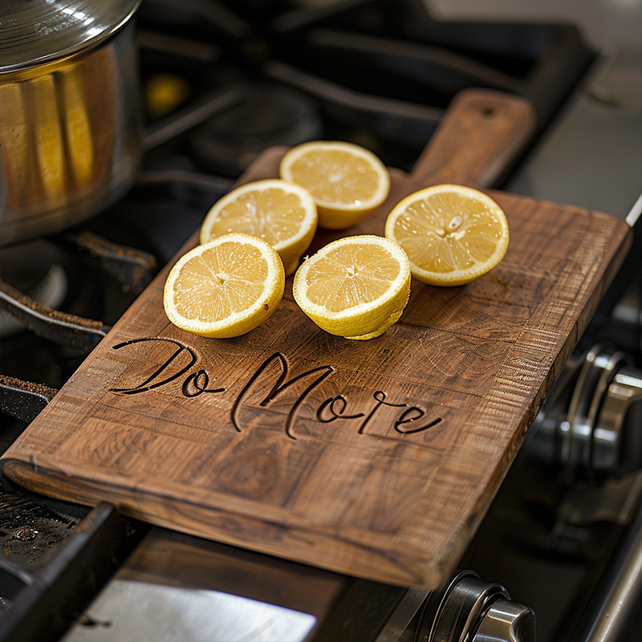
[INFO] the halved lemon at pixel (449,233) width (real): 0.063 m
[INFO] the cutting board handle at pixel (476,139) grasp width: 0.052 m
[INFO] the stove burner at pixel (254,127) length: 0.084 m
